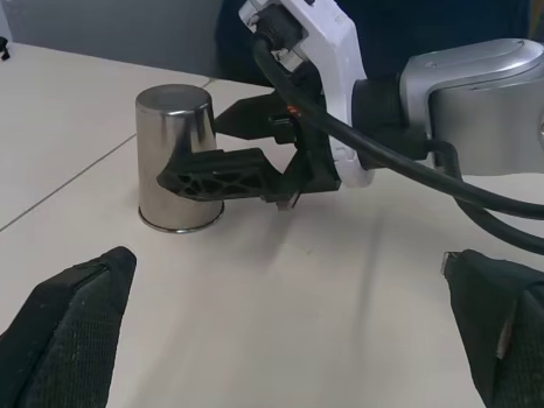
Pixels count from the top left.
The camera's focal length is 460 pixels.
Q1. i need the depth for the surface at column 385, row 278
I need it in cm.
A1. 28.1 cm.

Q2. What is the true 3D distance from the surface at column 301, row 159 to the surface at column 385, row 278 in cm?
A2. 9.5 cm.

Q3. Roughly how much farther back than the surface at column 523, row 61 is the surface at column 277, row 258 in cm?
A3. 8.9 cm.

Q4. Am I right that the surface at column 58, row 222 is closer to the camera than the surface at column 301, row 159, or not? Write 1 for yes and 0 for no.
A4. 0

